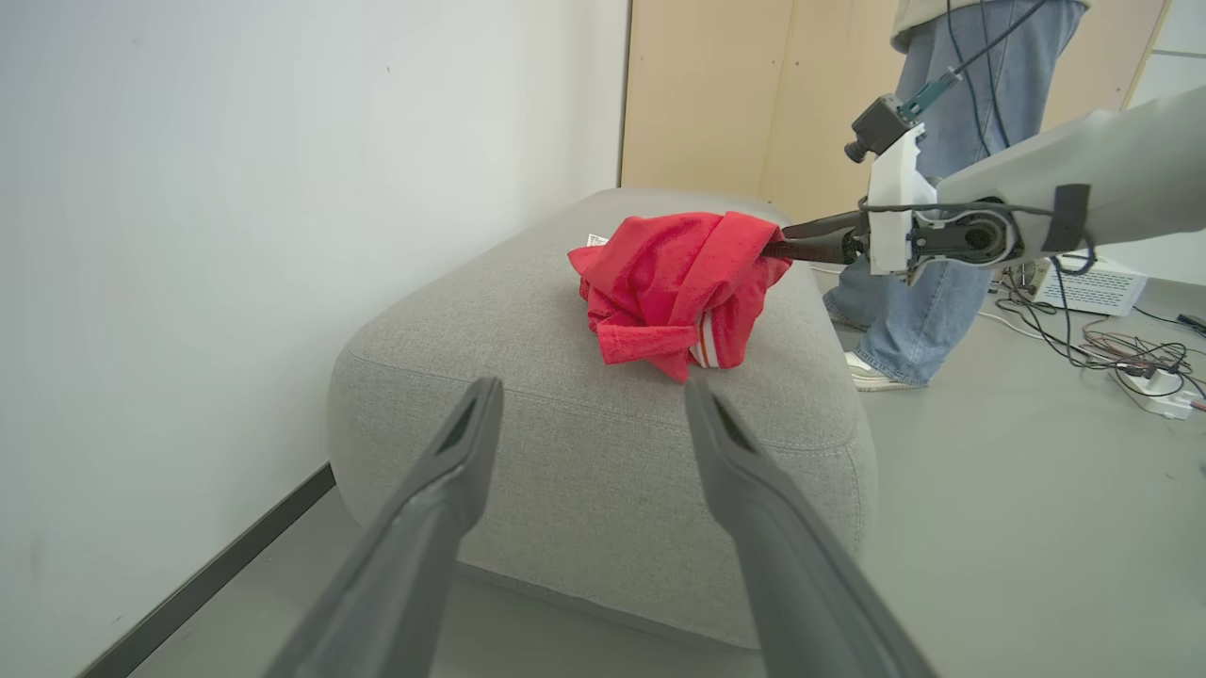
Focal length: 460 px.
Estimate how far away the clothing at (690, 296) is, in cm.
43.1
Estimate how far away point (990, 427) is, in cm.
106.7
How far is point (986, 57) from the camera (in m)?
0.823
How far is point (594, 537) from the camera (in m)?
0.454
